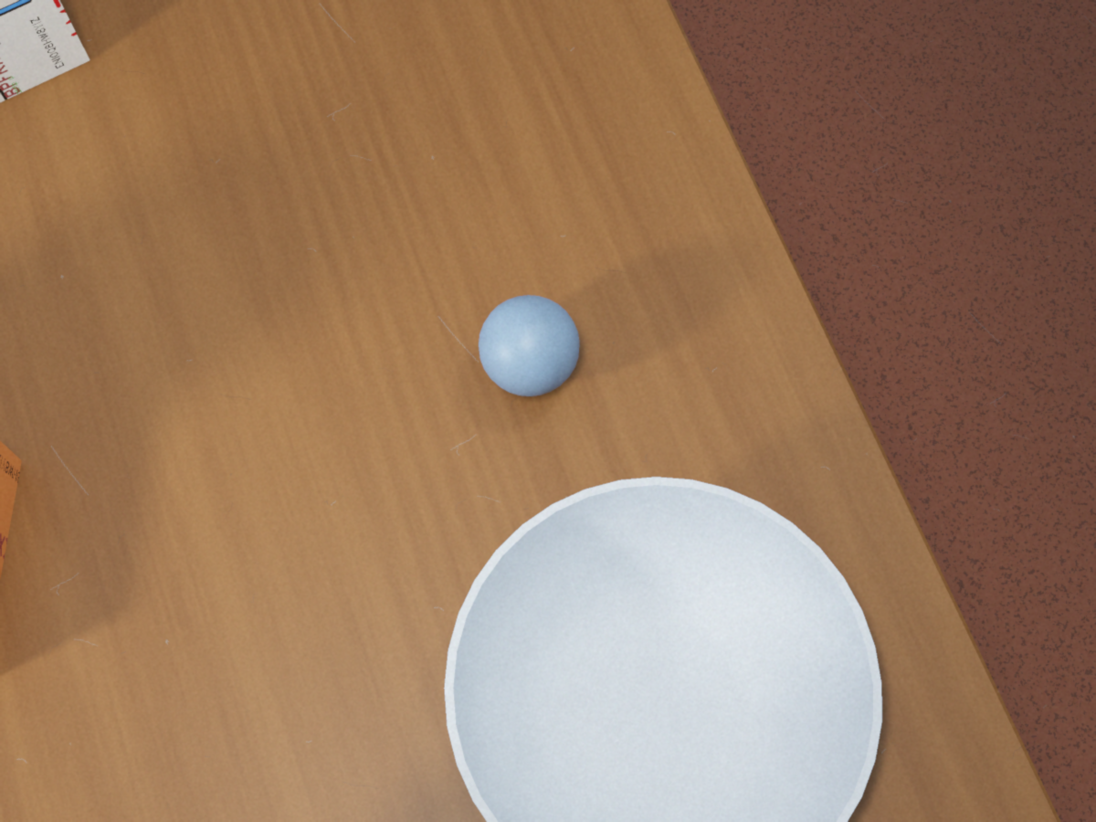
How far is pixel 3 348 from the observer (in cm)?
58.8

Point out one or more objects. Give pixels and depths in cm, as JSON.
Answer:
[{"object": "bowl", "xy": [662, 666], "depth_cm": 54.2}]

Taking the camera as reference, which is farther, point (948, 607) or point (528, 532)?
point (948, 607)

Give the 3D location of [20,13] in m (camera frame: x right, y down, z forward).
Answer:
(-0.215, -0.162, 0.587)

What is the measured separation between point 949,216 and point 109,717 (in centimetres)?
123.1

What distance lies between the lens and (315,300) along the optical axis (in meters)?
0.596

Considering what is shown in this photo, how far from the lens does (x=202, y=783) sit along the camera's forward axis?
0.530 meters

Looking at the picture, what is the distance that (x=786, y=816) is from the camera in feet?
1.664

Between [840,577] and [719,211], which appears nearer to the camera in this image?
[840,577]

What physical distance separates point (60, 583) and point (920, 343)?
1.126 metres

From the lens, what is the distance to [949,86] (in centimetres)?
161.9

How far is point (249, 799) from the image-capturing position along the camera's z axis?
528 millimetres

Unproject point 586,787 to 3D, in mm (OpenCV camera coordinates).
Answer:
(14, 137, 526)

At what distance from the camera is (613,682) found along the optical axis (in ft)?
1.772

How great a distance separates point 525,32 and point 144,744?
34.1 centimetres

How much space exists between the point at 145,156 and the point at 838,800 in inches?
15.16

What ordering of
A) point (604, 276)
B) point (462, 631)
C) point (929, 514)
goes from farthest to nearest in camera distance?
point (929, 514) → point (604, 276) → point (462, 631)

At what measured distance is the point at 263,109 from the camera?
0.627 metres
